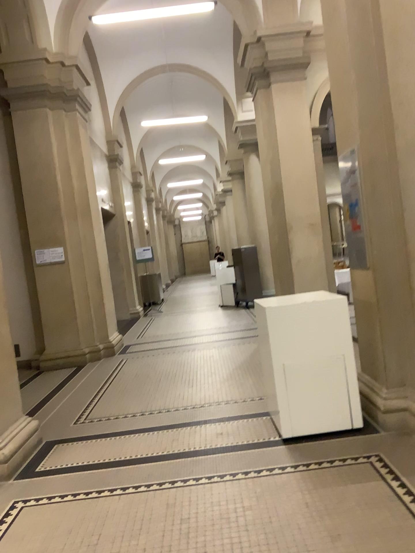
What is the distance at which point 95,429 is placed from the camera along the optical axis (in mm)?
4031

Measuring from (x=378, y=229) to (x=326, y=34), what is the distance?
168 centimetres

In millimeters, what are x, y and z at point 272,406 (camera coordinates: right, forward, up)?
(531, 3818, -1090)

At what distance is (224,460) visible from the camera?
3.16 metres

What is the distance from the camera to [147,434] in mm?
3799

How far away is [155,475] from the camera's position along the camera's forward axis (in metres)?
3.06

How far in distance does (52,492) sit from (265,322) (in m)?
1.84

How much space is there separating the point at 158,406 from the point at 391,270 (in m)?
2.50

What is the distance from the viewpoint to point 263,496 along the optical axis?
8.65 feet

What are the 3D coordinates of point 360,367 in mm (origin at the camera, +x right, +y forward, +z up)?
(1224, 3691, -741)

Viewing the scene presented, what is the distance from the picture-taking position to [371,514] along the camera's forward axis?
2.35 meters

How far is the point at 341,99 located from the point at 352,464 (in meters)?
2.58

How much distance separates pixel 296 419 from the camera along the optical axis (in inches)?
132

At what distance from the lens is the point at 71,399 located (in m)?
4.91

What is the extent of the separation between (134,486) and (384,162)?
278 centimetres

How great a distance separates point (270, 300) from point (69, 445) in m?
2.03

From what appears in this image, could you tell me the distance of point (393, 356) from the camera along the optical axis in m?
3.34

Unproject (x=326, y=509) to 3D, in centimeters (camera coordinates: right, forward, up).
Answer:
(63, 244, -125)
